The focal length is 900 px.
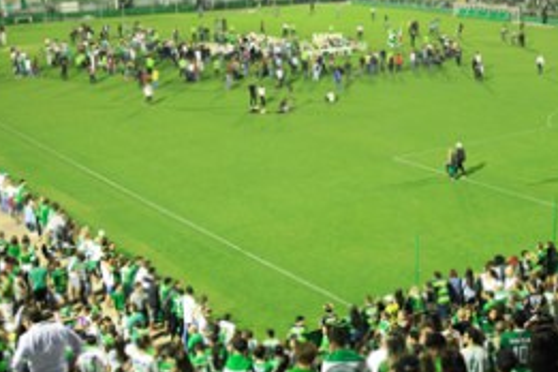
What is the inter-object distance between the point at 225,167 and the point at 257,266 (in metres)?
8.83

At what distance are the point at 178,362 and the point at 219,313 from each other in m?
8.09

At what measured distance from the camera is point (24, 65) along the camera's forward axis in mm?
48276

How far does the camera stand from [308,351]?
809 cm

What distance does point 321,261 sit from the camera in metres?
21.8

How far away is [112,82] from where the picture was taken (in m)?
46.4

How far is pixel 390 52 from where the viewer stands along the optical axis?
169 feet

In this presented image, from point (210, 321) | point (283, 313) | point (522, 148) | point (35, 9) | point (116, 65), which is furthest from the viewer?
point (35, 9)

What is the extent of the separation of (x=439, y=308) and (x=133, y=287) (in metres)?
6.29

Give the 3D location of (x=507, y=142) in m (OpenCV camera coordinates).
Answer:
(8.29, -1.58, 31.99)

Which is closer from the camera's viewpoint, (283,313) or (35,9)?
(283,313)

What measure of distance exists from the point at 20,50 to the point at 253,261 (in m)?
36.4

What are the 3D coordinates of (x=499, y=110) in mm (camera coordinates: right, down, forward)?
(9266, -3197, 37176)

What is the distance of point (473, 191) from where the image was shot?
87.4 feet

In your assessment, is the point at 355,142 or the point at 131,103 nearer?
the point at 355,142

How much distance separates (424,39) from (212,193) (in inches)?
1293

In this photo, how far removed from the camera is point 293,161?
101 ft

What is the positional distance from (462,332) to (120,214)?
1666 cm

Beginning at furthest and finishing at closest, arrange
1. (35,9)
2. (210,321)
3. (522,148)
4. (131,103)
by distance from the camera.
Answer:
(35,9) → (131,103) → (522,148) → (210,321)

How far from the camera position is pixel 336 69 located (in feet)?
146

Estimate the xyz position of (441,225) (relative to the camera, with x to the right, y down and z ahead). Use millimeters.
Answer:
(4331, 1066, 23842)

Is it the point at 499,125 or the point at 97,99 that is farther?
the point at 97,99

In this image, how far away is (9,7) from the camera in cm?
7250
